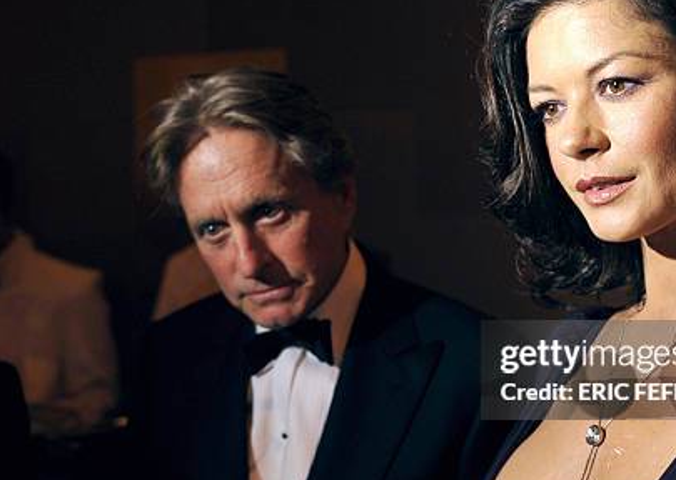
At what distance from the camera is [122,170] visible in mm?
1837

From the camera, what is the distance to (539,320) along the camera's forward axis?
1.63 metres

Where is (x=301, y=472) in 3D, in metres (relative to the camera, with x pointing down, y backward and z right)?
(0.33, -1.67, -0.05)

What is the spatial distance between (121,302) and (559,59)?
0.85 m

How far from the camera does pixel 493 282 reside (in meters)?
1.69

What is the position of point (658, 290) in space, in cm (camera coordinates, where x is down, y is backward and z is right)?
(6, -140, 39)

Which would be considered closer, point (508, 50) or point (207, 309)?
point (508, 50)

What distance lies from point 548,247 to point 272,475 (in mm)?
518

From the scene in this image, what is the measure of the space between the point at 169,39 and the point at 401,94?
1.24 feet

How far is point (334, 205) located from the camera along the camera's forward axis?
170 cm

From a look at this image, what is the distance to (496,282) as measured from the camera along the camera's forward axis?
5.55 ft

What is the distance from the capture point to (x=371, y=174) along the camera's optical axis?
5.70 ft

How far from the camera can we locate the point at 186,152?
167 centimetres

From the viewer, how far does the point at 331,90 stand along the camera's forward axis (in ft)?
5.70

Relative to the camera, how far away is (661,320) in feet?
4.63

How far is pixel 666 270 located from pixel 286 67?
0.68m

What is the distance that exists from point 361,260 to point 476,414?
0.29m

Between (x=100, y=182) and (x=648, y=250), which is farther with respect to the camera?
(x=100, y=182)

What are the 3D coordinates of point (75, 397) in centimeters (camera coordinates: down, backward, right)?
(25, -184, -41)

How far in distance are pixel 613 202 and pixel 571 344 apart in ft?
0.97

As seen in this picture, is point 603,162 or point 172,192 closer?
point 603,162
